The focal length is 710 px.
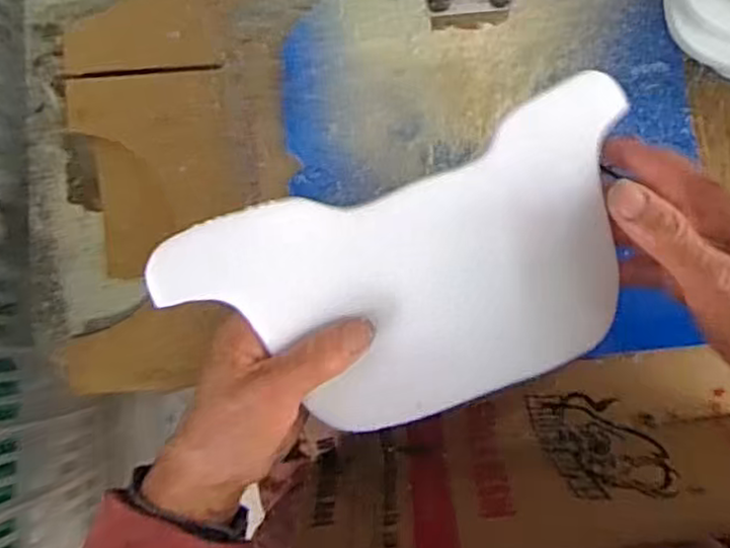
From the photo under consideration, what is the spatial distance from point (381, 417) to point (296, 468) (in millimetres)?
266

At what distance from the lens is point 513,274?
37.0 centimetres

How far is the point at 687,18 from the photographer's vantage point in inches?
18.25

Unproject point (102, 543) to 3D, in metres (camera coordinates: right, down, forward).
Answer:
(-0.129, 0.133, 0.362)

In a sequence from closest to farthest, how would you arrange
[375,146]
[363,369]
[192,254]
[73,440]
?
[192,254], [363,369], [375,146], [73,440]

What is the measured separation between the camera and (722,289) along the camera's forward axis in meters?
0.325

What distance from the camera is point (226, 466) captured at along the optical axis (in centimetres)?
35.5

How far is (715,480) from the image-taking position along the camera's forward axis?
1.586 feet

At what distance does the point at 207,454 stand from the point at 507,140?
8.50 inches

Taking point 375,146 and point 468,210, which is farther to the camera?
point 375,146

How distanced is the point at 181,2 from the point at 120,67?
69 millimetres

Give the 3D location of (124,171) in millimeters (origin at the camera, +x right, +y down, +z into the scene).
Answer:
(-183, -78, 555)

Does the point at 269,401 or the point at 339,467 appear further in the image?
the point at 339,467

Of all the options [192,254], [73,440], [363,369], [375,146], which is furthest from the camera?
[73,440]

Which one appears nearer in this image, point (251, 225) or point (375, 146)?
point (251, 225)

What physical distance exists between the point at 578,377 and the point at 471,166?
25.6 cm

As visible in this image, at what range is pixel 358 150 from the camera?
21.10 inches

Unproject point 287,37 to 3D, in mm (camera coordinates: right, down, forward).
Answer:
(-59, -181, 551)

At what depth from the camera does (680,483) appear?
0.487 metres

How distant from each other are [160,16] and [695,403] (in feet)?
1.697

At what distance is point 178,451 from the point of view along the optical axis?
1.179 feet

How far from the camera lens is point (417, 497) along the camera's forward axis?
522 millimetres

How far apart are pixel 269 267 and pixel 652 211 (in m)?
0.186
